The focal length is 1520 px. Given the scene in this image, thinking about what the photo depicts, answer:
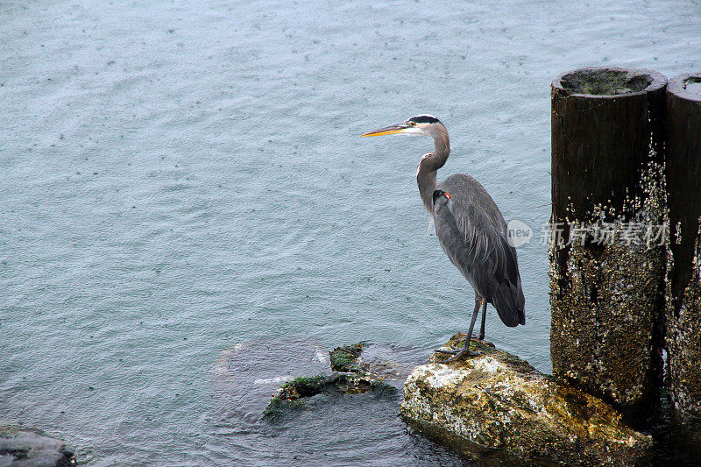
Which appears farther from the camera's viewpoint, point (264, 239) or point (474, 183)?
point (264, 239)

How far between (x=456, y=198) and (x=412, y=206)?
4986 millimetres

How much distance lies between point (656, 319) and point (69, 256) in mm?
6941

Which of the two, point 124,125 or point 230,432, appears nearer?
point 230,432

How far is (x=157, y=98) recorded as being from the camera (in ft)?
67.2

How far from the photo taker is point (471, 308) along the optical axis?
477 inches

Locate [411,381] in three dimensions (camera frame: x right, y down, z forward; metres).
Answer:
(0.38, 0.91, 9.34)

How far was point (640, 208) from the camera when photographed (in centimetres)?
812

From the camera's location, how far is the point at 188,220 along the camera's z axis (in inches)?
592

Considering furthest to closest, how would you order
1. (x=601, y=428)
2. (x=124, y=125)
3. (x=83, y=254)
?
(x=124, y=125)
(x=83, y=254)
(x=601, y=428)

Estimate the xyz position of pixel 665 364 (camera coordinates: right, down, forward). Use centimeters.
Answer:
(193, 80, 929)

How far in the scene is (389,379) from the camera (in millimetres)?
10336

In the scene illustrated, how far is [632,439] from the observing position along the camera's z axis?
27.1ft

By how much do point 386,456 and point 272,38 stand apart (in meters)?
15.3

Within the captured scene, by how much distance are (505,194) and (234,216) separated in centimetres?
271

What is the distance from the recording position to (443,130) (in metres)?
10.9

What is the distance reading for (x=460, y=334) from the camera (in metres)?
10.7

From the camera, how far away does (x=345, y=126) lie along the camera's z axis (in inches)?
725

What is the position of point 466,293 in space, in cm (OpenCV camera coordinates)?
(96, 49, 1259)

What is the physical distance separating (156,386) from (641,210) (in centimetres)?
409

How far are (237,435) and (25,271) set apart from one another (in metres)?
4.71

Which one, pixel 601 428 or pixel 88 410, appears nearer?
pixel 601 428

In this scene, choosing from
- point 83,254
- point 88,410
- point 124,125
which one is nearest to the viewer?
point 88,410
